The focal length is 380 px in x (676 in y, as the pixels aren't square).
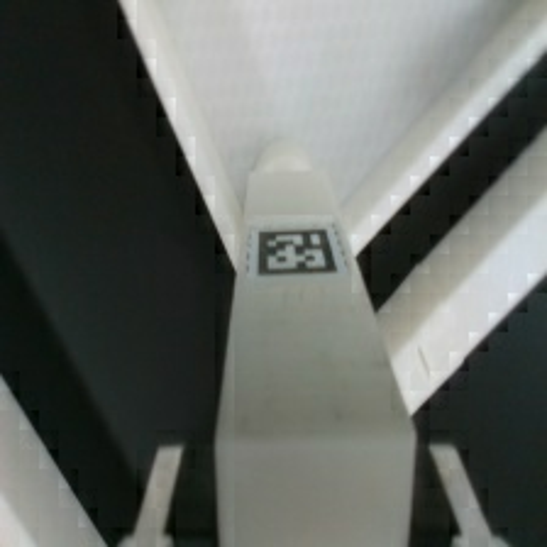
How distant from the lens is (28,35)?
178 millimetres

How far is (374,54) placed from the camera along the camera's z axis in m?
0.180

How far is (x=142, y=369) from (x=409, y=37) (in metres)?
0.166

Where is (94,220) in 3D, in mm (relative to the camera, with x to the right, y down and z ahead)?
(-93, -14, 196)

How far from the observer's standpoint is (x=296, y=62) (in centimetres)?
17.9

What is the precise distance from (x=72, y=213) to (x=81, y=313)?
0.101 ft

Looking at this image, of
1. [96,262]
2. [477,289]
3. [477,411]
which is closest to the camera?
[477,289]

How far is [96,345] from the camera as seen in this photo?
209 millimetres

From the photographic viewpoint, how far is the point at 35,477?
208mm

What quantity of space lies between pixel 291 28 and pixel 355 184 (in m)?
0.052

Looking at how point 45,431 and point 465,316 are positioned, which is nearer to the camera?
point 465,316

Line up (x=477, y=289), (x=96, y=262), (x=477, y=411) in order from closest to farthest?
(x=477, y=289), (x=96, y=262), (x=477, y=411)

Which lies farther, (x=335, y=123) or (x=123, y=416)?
(x=123, y=416)

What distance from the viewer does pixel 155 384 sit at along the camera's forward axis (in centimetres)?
21.5

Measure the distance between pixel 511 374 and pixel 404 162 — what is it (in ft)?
0.353

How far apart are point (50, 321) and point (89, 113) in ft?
0.223

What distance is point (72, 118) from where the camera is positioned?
0.186 metres

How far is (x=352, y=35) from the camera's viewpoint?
17.8 centimetres

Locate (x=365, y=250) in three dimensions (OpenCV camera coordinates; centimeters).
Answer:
(4.6, -0.6, 20.3)

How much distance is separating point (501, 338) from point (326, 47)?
135 millimetres

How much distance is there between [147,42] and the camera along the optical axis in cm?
15.4

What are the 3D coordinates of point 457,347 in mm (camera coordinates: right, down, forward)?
(84, 21, 181)
